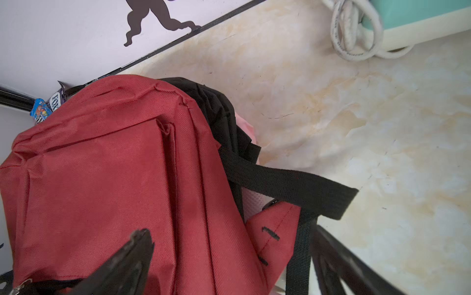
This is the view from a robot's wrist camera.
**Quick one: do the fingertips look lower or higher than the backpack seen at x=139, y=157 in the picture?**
Lower.

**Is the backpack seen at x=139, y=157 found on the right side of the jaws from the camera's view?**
No.

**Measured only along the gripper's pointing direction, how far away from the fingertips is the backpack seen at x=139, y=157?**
~93 mm.

